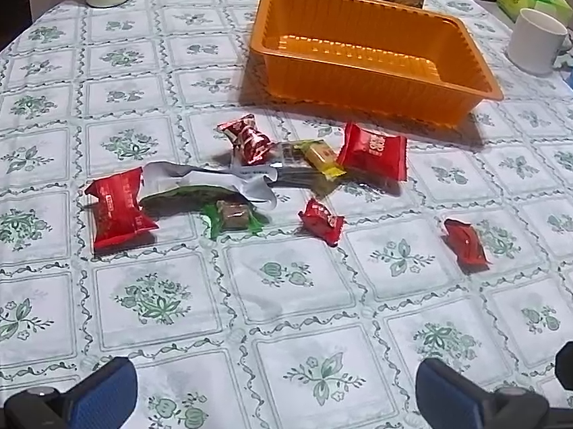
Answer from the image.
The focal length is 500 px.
Q: If the big red packet located at column 372, row 149 and the empty orange tray located at column 451, row 32 were each laid flat in a case, which would need the longer case, the empty orange tray located at column 451, row 32 or the big red packet located at column 372, row 149?
A) the empty orange tray
B) the big red packet
A: A
Q: Holding which one near the lens would still let the robot see more of the scene, the big red packet located at column 372, row 149 or the empty orange tray located at column 451, row 32?
A) the big red packet
B) the empty orange tray
A: A
